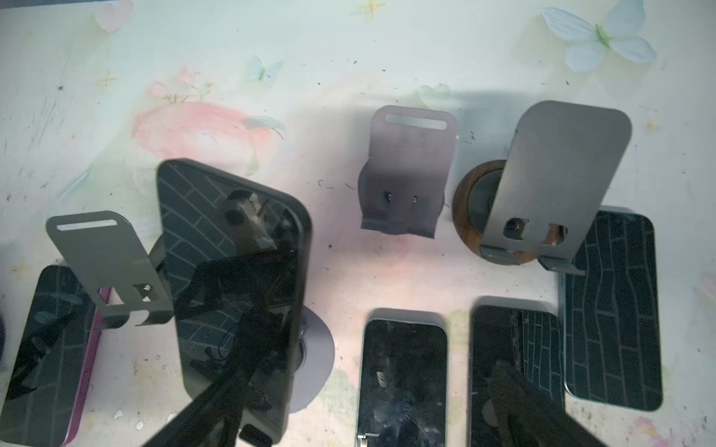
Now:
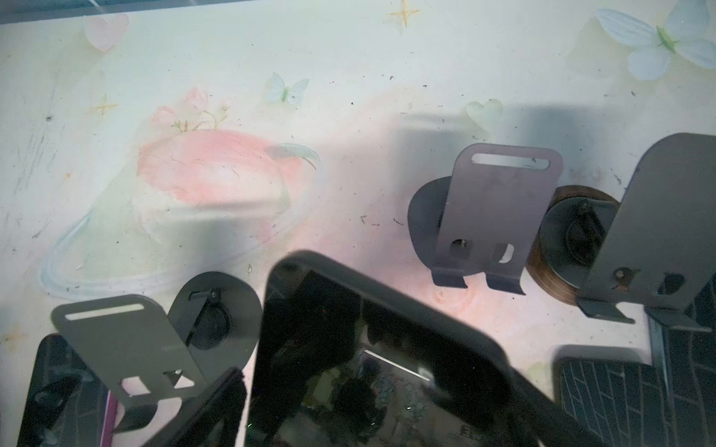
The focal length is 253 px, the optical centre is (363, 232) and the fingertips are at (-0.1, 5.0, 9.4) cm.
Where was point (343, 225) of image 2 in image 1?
[302, 186]
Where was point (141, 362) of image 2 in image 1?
[116, 273]
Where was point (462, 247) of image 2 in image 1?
[389, 201]
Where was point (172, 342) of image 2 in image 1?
[140, 257]
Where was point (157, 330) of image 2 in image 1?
[128, 245]
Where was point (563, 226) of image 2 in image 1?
[488, 193]
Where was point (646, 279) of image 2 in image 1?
[535, 229]
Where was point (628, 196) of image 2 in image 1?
[511, 154]
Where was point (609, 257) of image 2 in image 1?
[502, 208]
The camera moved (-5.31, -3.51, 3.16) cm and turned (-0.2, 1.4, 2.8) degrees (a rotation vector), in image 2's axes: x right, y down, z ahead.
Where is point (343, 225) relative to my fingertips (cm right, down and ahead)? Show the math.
Match in image 1: (302, 186)
Lens distortion: small
Without the rotation = (302, 186) rotated by (0.2, -1.4, -2.8) degrees = (293, 188)
Disparity in x = 293 - 343 = -50 px
Pixels from centre = 293 - 363 = -70 px
Depth = (focal length * move right - pixels from centre * move ahead) / disparity = (253 * (-5.31) - (-70) * 3.16) / (-50) = (-1343.43 - (-221.2)) / (-50) = -1122.23 / (-50) = 22.4 cm
Right of the camera = (x - centre x) * depth / focal length = (343 - 363) * 22.4 / 253 = -1.8 cm
Down from the camera = (y - centre y) * depth / focal length = (225 - 232) * 22.4 / 253 = -0.6 cm
Offset = (right, down, depth) - fingertips = (-1.8, -0.6, 22.4) - (-0.1, 5.0, 9.4) = (-1.7, -5.6, 13.0) cm
Between the fingers? no
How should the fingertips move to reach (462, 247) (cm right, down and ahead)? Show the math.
Match in image 1: (389, 201)
Lens distortion: small
Without the rotation = (389, 201) rotated by (0.2, -1.4, -2.8) degrees = (381, 199)
Disparity in x = 381 - 462 = -81 px
Pixels from centre = 381 - 363 = 18 px
Depth = (focal length * move right - pixels from centre * move ahead) / disparity = (253 * (-5.31) - 18 * 3.16) / (-81) = (-1343.43 - 56.88) / (-81) = -1400.31 / (-81) = 17.3 cm
Right of the camera = (x - centre x) * depth / focal length = (462 - 363) * 17.3 / 253 = 6.8 cm
Down from the camera = (y - centre y) * depth / focal length = (247 - 232) * 17.3 / 253 = 1.0 cm
Offset = (right, down, depth) - fingertips = (6.8, 1.0, 17.3) - (-0.1, 5.0, 9.4) = (6.9, -4.0, 7.9) cm
Between the fingers? no
